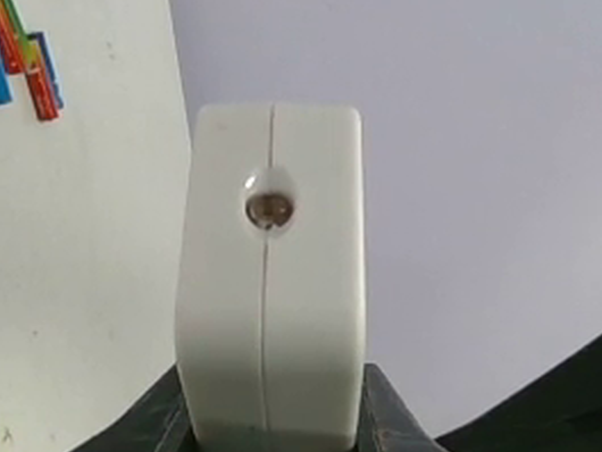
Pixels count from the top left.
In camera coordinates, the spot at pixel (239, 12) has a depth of 83.7 cm.
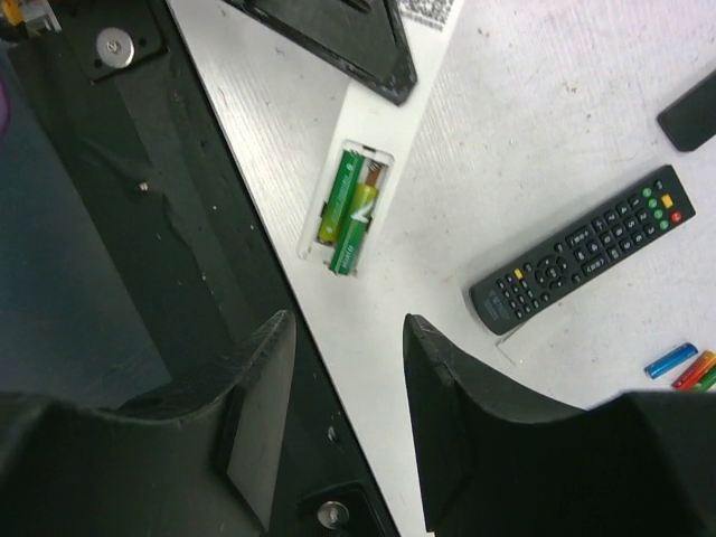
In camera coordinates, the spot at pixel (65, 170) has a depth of 36.6 cm.
